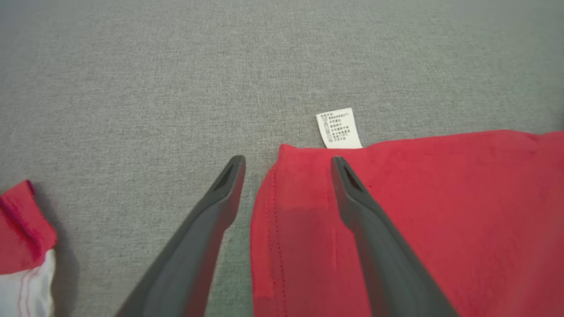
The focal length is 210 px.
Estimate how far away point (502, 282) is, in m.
0.12
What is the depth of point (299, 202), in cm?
13.0
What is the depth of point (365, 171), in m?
0.14
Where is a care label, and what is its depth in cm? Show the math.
Pixel: (338, 127)
Opposite edges: (333, 110), (343, 148)
Apparent size = sqrt((343 - 333)^2 + (148 - 110)^2) = 39 px
Physical size: about 2.8 cm
Depth = focal length * physical size / apparent size = 210 * 2.8 / 39 = 15.1 cm
